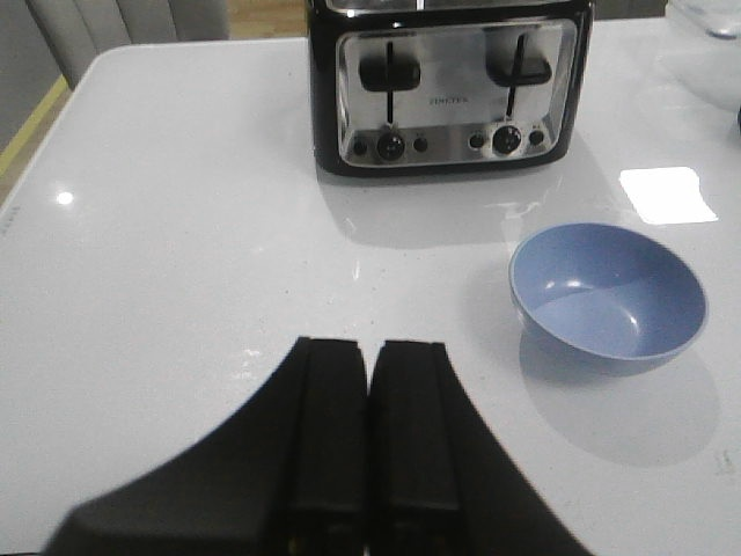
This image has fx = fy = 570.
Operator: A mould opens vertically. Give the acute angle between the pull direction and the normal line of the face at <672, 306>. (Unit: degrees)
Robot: 66
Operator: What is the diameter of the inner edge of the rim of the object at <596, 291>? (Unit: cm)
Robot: 12.8
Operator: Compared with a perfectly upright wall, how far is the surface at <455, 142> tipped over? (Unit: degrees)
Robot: 22
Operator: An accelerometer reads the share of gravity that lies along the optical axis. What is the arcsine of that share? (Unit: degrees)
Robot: 47
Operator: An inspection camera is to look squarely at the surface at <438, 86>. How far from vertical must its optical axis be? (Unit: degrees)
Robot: 90
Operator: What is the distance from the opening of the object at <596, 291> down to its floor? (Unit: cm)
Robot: 5.3
